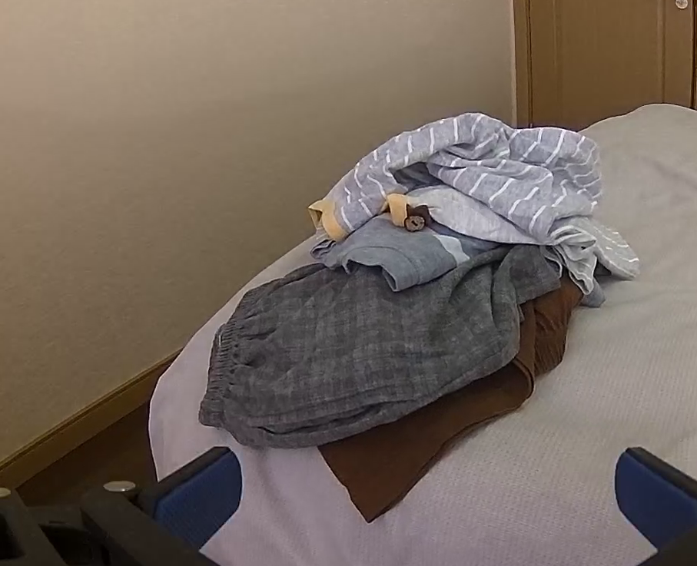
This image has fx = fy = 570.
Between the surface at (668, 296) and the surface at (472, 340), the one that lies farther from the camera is the surface at (668, 296).
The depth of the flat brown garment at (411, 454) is 34 cm.
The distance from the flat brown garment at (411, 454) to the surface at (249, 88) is 134 cm.
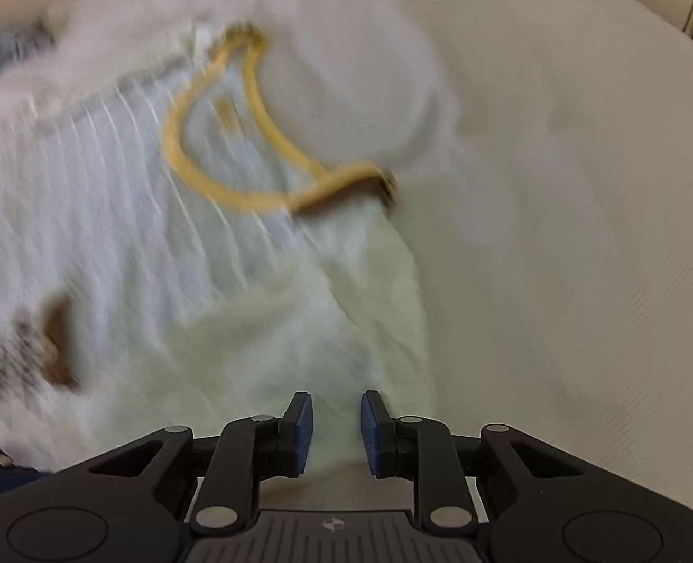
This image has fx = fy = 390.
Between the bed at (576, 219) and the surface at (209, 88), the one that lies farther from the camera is the surface at (209, 88).
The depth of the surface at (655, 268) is 20 cm.
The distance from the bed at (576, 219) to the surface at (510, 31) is 28 cm.
